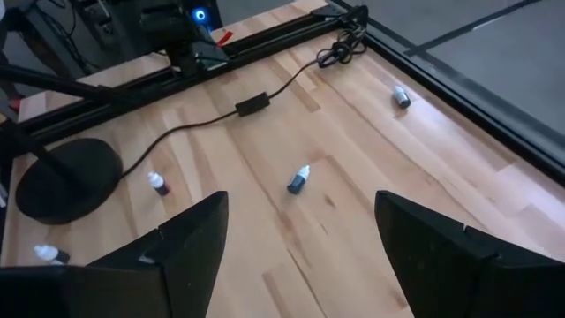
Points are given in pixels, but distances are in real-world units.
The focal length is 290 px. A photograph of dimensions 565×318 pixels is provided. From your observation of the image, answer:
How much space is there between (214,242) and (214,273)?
0.01m

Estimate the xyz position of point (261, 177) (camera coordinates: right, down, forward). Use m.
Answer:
(-0.030, 0.032, 0.442)

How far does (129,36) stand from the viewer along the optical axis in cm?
202.1

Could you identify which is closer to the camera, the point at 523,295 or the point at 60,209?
the point at 523,295

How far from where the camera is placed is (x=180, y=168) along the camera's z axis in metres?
0.47

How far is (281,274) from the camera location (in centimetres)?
35.4

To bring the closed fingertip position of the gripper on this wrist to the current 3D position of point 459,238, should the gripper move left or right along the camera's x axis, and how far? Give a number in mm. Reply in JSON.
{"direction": "right", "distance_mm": 33}

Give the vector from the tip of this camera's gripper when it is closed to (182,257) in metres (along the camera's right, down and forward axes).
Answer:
(-0.033, 0.004, -0.044)

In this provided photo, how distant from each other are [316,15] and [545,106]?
1.68 meters

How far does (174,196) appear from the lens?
0.44 metres

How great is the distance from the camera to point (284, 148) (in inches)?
18.62

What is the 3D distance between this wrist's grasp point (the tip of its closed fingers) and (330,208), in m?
0.30

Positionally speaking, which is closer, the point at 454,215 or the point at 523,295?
the point at 523,295

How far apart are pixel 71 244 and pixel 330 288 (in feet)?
1.21

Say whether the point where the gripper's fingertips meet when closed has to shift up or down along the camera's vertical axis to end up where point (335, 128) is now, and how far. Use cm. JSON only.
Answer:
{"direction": "up", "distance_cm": 6.7}

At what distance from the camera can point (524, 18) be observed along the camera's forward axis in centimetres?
213.4

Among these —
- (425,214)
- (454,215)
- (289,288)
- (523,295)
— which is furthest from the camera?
(454,215)

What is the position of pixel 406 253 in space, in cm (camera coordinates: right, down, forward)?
(3.9, 3.0, 9.0)

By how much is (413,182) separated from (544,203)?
16.1cm

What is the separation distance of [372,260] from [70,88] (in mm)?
559

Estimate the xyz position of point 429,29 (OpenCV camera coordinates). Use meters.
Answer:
(1.116, -0.961, 2.147)

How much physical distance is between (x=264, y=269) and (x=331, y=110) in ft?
0.96

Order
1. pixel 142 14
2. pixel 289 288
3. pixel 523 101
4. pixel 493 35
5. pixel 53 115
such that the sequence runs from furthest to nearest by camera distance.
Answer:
pixel 493 35 > pixel 523 101 > pixel 53 115 > pixel 142 14 > pixel 289 288

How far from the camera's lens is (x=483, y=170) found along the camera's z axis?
411 millimetres

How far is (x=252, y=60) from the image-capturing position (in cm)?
62.5

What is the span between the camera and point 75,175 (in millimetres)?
453

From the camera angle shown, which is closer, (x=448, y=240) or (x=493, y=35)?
(x=448, y=240)
